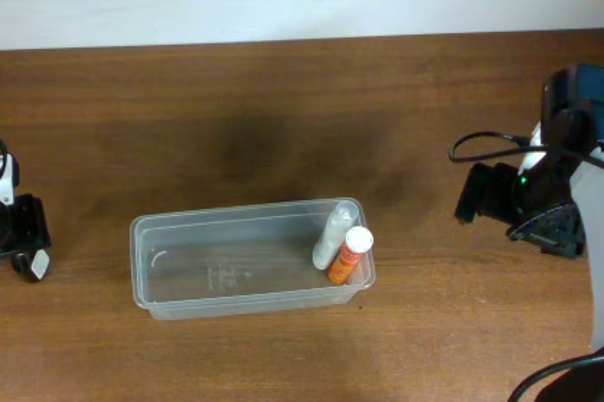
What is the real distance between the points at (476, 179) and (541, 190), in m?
0.10
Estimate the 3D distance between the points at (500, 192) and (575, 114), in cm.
17.0
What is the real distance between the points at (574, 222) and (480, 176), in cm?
10.8
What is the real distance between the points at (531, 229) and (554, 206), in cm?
5.9
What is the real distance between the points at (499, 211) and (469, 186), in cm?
4.7
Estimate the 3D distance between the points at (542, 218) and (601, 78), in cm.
14.5
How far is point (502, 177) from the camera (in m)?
0.72
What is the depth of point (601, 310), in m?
0.49
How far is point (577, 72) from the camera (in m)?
0.62
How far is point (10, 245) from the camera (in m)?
0.79
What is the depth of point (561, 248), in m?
0.71
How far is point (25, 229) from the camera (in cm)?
79.4
